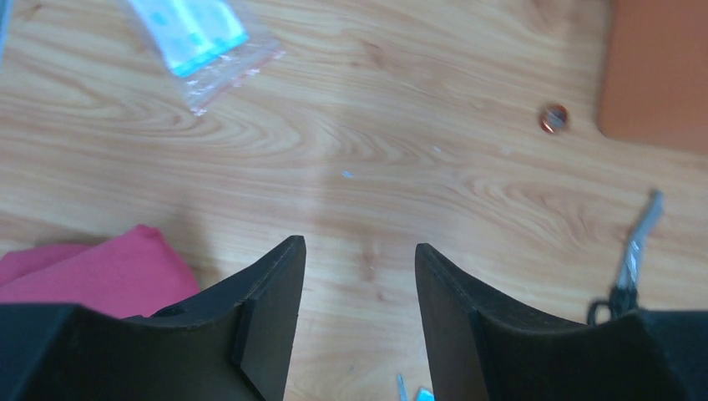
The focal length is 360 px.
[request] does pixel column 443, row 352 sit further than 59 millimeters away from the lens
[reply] Yes.
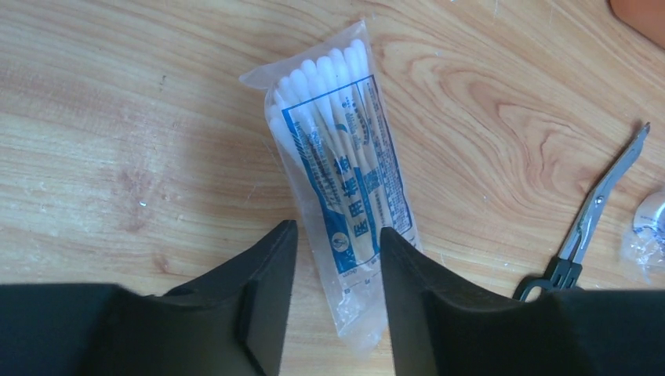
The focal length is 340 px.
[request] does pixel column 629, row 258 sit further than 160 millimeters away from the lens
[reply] Yes.
